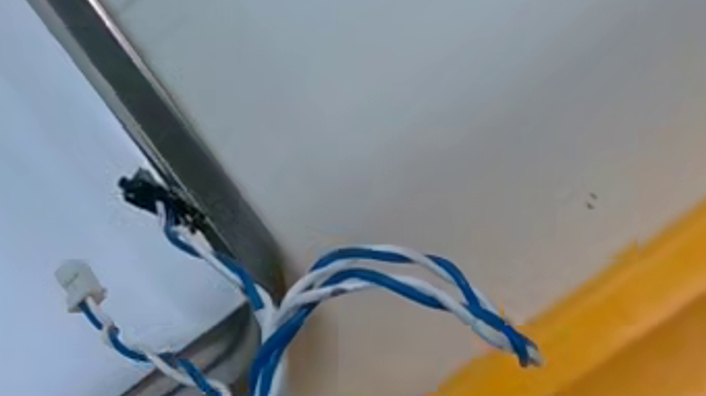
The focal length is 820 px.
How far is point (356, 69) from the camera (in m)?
0.259
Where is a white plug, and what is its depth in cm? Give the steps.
Pixel: (77, 280)
Endpoints: (73, 261), (86, 298)
Size in the image = √((86 - 73)² + (298 - 261)²) = 39 px
Real size ≈ 1.3 cm
Depth = focal length · real size / size in the image = 820 · 1.3 / 39 = 27.3 cm
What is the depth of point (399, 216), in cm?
26.6
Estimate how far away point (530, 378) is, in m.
0.203
